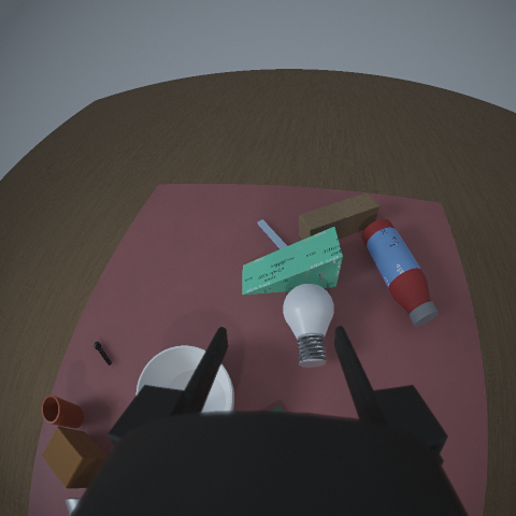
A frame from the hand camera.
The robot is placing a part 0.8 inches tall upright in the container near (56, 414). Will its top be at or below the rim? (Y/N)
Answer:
Y
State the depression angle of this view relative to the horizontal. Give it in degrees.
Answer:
51°
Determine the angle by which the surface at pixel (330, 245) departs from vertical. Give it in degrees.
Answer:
63°
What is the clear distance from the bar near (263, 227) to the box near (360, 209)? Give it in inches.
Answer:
0.8 inches
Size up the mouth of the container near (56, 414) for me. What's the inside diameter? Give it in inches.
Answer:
1.1 inches
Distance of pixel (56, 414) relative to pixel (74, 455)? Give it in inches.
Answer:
3.0 inches
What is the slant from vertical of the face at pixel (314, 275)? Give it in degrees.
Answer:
0°
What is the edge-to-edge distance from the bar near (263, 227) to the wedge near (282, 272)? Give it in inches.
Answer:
0.4 inches
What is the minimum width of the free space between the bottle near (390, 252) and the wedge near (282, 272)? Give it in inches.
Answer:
1.8 inches
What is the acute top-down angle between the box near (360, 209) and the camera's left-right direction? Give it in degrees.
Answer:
21°
